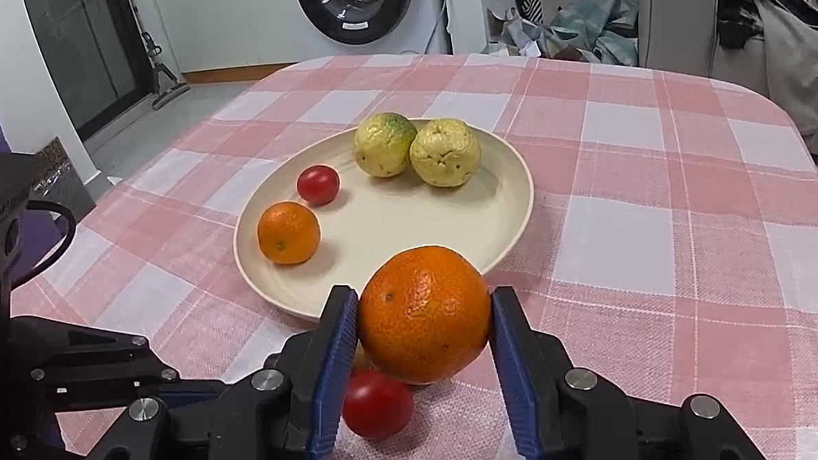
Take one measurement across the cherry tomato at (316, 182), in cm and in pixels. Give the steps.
True size: about 3.2 cm
Opposite edges: (303, 169), (334, 200)
Size in the image = sqrt((334 - 303)^2 + (200 - 169)^2) = 44 px
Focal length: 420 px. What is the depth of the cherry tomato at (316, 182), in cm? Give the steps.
Distance from the camera = focal length * true size / size in the image = 420 * 3.2 / 44 = 30.5 cm
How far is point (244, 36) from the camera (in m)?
2.150
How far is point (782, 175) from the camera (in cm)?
25.3
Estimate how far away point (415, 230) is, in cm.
28.0
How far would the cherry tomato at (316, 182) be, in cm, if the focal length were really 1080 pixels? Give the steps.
Distance from the camera = focal length * true size / size in the image = 1080 * 3.2 / 44 = 78.5 cm
